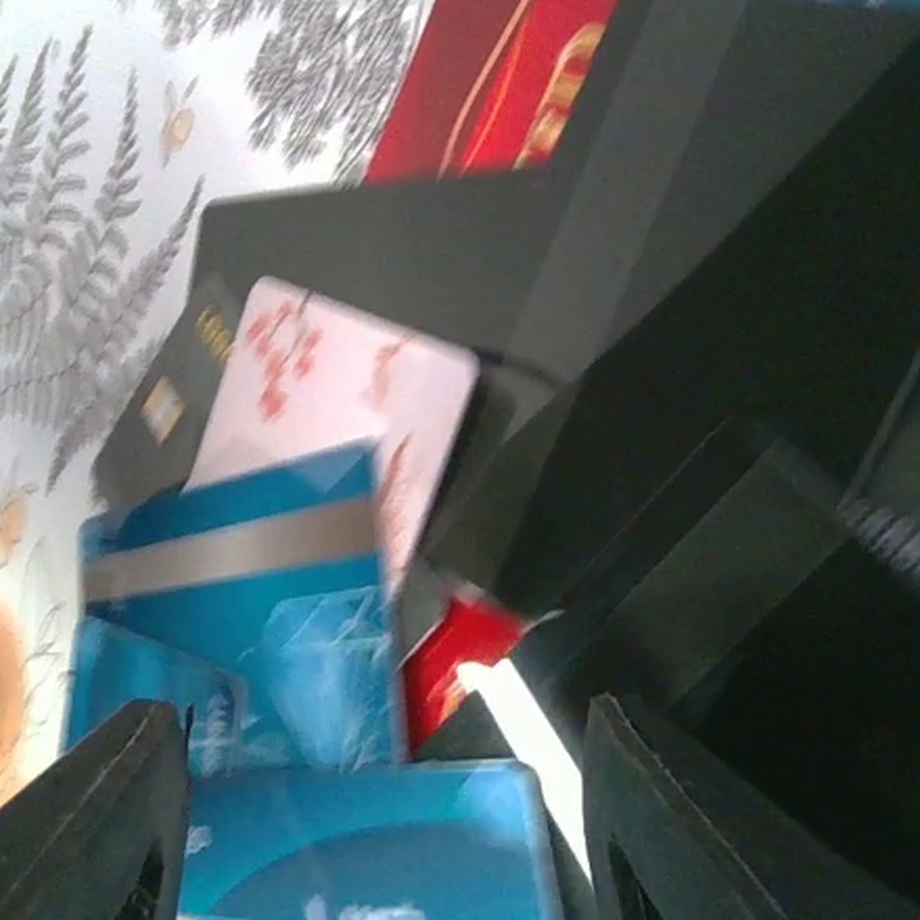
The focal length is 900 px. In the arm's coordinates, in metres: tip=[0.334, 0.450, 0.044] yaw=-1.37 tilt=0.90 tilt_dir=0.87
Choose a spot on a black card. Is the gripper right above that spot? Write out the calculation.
Black card: at (155, 438)
Where the gripper would land: (537, 722)
Error right in the image ≈ -0.085 m
Error up in the image ≈ 0.050 m
Image right, in the arm's axes = (cos(yaw), sin(yaw)) = (cos(-1.37), sin(-1.37)) = (0.199, -0.980)
Image up, in the arm's axes = (-sin(yaw), cos(yaw)) = (0.980, 0.199)
Move = error right * image right + error up * image up = -0.085 * (0.199, -0.980) + 0.050 * (0.980, 0.199) = (0.032, 0.093) m
Target = tip + move = (0.334, 0.450) + (0.032, 0.093) = (0.366, 0.543) m
Length of the move = sqrt(0.032^2 + 0.093^2) = 0.098 m
Lined up (within 0.02 m)? 0.098 >= 0.02, so no
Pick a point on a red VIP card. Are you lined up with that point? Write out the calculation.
Red VIP card: at (519, 15)
Where the gripper would land: (537, 722)
Error right in the image ≈ 0.003 m
Error up in the image ≈ 0.102 m
Image right, in the arm's axes = (cos(yaw), sin(yaw)) = (cos(-1.37), sin(-1.37)) = (0.199, -0.980)
Image up, in the arm's axes = (-sin(yaw), cos(yaw)) = (0.980, 0.199)
Move = error right * image right + error up * image up = 0.003 * (0.199, -0.980) + 0.102 * (0.980, 0.199) = (0.101, 0.017) m
Target = tip + move = (0.334, 0.450) + (0.101, 0.017) = (0.435, 0.467) m
Length of the move = sqrt(0.101^2 + 0.017^2) = 0.102 m
Lined up (within 0.02 m)? 0.102 >= 0.02, so no
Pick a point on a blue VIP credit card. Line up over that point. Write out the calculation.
Blue VIP credit card: at (130, 668)
Where the gripper would land: (537, 722)
Error right in the image ≈ -0.090 m
Error up in the image ≈ 0.005 m
Image right, in the arm's axes = (cos(yaw), sin(yaw)) = (cos(-1.37), sin(-1.37)) = (0.199, -0.980)
Image up, in the arm's axes = (-sin(yaw), cos(yaw)) = (0.980, 0.199)
Move = error right * image right + error up * image up = -0.090 * (0.199, -0.980) + 0.005 * (0.980, 0.199) = (-0.013, 0.089) m
Target = tip + move = (0.334, 0.450) + (-0.013, 0.089) = (0.321, 0.539) m
Length of the move = sqrt((-0.013)^2 + 0.089^2) = 0.090 m
Lined up to begin with (within 0.02 m)? 0.090 >= 0.02, so no
